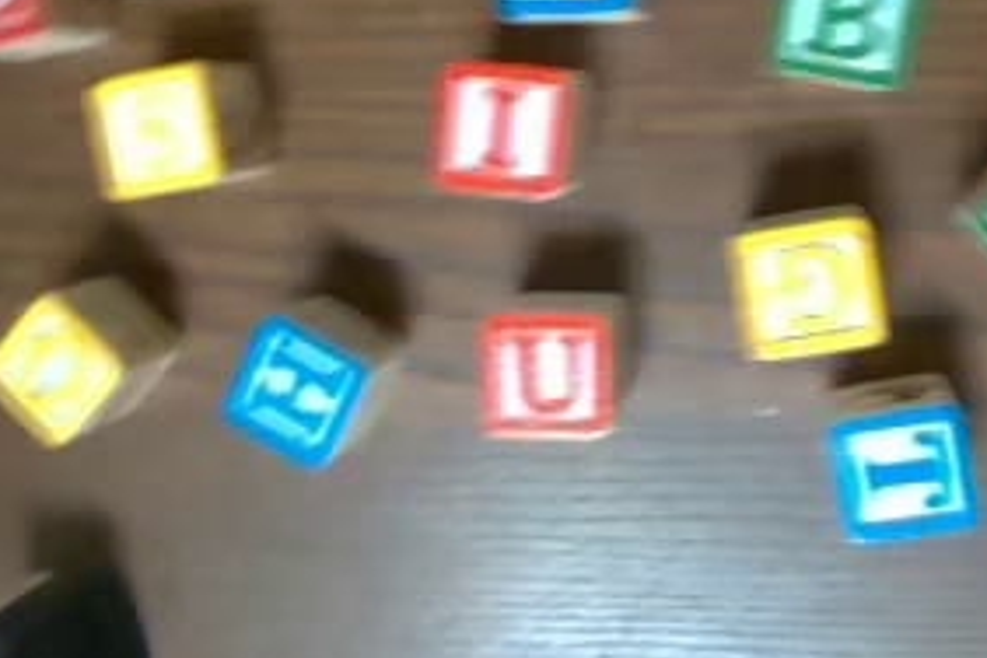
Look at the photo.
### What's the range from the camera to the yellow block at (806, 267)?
26.3 centimetres.

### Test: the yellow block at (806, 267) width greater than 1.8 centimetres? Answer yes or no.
Yes.

